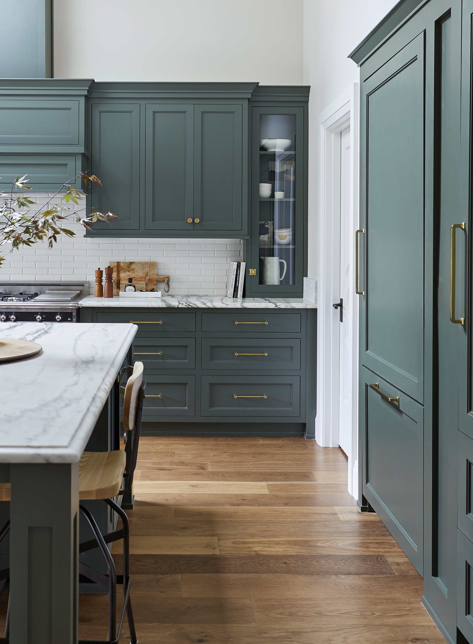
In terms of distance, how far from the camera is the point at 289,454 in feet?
12.7

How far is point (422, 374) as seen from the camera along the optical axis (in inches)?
83.2

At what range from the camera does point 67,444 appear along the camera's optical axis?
1152 mm

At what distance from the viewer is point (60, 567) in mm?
1145

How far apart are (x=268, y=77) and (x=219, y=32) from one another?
0.53 m

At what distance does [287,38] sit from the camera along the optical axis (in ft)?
15.3

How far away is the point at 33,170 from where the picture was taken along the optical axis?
415cm

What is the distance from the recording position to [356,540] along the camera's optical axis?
105 inches

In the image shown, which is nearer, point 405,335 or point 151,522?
point 405,335

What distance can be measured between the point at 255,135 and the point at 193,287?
4.25ft

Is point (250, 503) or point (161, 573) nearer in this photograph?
point (161, 573)

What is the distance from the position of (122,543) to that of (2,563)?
584 millimetres

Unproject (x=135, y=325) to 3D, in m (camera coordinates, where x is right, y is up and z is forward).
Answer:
(-0.50, -0.02, 2.89)

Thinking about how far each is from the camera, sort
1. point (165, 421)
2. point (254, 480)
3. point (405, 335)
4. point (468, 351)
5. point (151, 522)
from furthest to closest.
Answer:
point (165, 421), point (254, 480), point (151, 522), point (405, 335), point (468, 351)

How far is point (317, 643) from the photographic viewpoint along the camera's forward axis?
1.94m

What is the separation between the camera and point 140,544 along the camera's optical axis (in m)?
2.59

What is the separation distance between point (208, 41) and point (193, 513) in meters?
3.65

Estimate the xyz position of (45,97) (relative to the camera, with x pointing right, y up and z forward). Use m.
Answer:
(-1.36, 1.60, 4.13)

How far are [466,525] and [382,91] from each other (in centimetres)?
179

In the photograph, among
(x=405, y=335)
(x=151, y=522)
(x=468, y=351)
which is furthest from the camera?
(x=151, y=522)

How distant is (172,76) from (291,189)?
1.37m

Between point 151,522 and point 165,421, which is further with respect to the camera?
point 165,421

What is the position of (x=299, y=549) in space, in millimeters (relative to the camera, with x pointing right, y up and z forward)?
(279, -1008, 2581)
